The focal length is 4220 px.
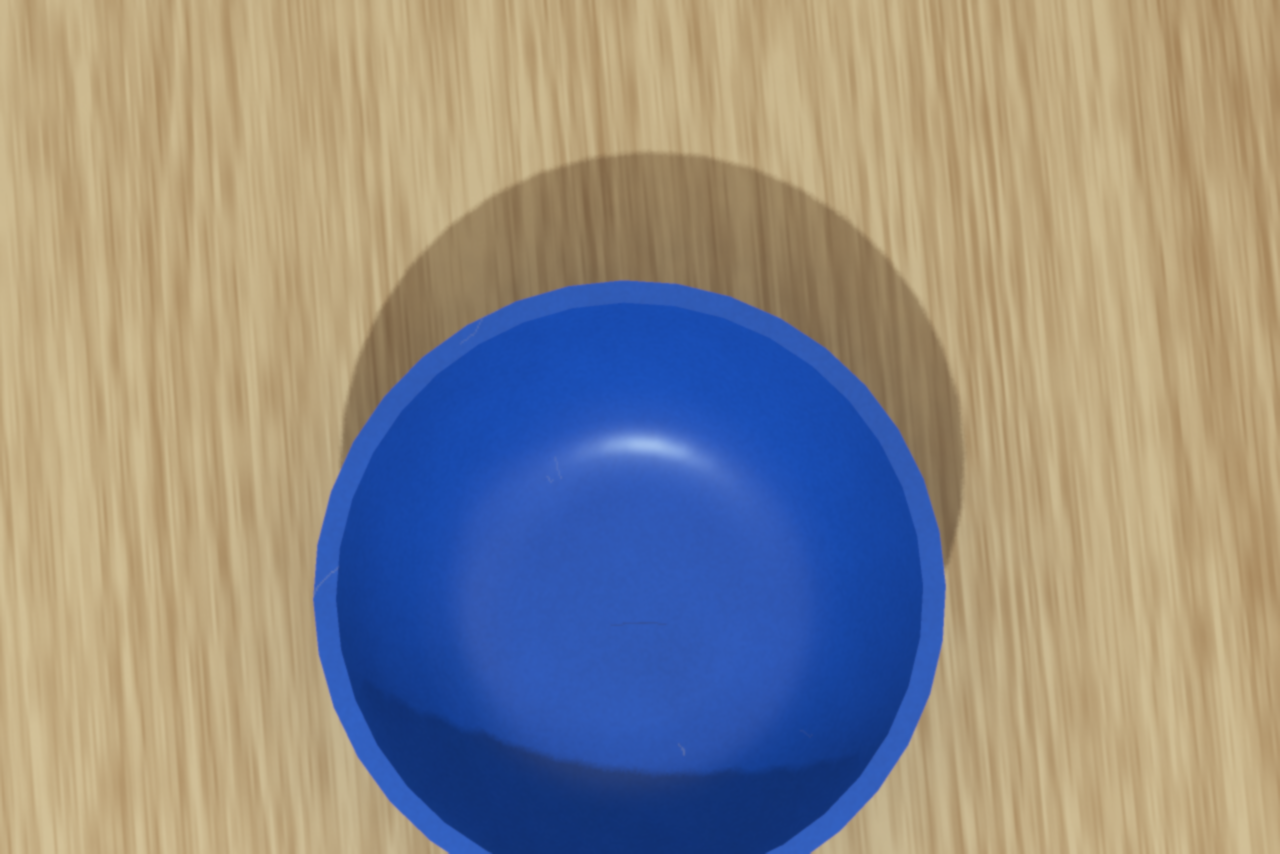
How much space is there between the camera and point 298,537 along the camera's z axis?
1.918 ft

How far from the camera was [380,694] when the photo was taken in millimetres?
562

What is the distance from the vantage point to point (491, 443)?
1.890ft

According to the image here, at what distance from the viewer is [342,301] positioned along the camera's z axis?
0.59 m

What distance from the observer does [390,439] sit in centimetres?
56.0

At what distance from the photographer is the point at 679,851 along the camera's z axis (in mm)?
562

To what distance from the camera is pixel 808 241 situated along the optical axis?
1.935 feet

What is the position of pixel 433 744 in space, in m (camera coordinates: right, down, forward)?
(-0.028, 0.043, 0.566)

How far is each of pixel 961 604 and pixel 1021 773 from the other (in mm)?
25

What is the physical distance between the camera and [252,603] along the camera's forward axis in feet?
1.91

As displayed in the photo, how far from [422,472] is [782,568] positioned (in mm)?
52

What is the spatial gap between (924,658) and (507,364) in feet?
0.23

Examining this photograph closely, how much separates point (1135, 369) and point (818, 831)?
8.4cm

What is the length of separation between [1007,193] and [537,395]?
0.07 meters

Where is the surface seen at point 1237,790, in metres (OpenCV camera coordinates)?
(0.082, 0.050, 0.580)

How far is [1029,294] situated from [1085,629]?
0.155 feet

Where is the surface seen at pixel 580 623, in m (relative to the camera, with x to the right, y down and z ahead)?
(-0.008, 0.027, 0.579)

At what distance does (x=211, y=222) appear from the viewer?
590 millimetres
